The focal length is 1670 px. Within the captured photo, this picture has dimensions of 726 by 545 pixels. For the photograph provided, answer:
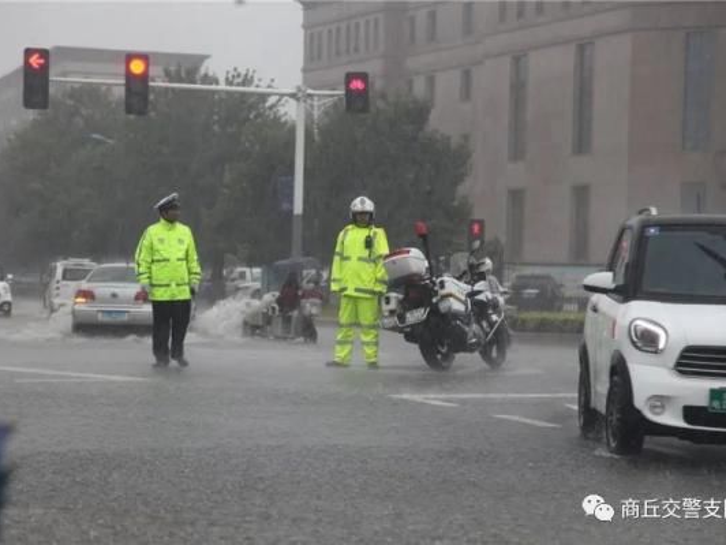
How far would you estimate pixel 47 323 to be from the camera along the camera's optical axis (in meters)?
35.8

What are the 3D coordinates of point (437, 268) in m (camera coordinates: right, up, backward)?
(0.98, 0.05, -22.05)

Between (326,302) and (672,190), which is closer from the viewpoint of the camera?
(326,302)

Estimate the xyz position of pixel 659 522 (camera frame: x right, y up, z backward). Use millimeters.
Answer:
(1258, -1058, -7088)

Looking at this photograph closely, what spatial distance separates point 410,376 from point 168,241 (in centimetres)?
300

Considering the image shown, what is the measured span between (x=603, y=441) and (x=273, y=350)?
12210mm

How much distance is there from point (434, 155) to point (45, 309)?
17901 mm

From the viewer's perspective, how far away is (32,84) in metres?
30.2

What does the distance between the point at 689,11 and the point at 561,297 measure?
23052 mm

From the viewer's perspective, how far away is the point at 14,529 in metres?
6.61

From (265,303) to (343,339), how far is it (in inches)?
410

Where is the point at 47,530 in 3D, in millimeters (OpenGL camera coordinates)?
(-1248, -1018, -6600)

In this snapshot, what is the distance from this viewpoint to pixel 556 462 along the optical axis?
9.28 m

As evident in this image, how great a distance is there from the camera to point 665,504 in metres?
7.63

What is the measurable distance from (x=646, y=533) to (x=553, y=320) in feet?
89.4

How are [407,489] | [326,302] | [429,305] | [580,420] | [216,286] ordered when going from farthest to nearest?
[216,286], [326,302], [429,305], [580,420], [407,489]

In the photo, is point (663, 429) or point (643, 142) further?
point (643, 142)

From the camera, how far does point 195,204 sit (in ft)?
239

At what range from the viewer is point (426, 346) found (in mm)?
17861

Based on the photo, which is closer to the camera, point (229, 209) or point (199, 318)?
point (199, 318)

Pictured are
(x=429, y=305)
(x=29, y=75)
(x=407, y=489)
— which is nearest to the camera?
(x=407, y=489)

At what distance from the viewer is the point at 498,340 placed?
18.7 meters

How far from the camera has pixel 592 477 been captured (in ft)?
28.3
